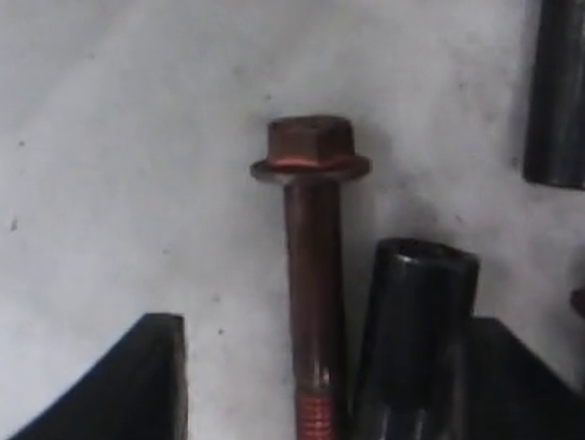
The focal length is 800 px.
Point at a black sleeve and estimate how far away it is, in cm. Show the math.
Pixel: (415, 349)
Edges: (361, 345), (457, 358)
Size in pixels = √((457 − 361)² + (358 − 345)²) = 97 px
True size ≈ 1.6 cm
Depth = focal length × true size / size in pixels = 800 × 1.6 / 97 = 13.2 cm
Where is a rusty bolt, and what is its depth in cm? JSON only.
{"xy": [315, 260], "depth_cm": 13.5}
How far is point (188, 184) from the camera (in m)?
0.145
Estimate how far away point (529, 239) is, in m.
0.146
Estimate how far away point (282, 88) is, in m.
0.144
